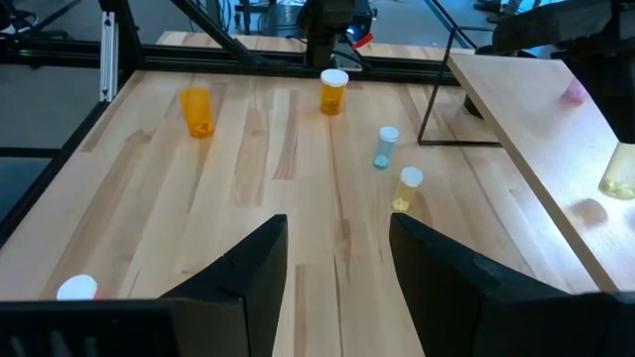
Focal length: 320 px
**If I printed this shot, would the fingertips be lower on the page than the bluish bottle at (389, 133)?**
Yes.

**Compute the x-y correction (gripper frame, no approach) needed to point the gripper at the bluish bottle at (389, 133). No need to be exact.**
It's 9cm right and 4cm down.

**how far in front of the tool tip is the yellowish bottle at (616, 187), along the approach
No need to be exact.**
The yellowish bottle at (616, 187) is 14cm ahead.

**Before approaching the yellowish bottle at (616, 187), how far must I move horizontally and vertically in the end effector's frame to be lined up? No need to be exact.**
You'd move 23cm right and 4cm down.

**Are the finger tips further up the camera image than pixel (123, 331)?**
Yes.

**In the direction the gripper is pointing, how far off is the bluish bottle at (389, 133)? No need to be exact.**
Roughly 34cm ahead of the tips.

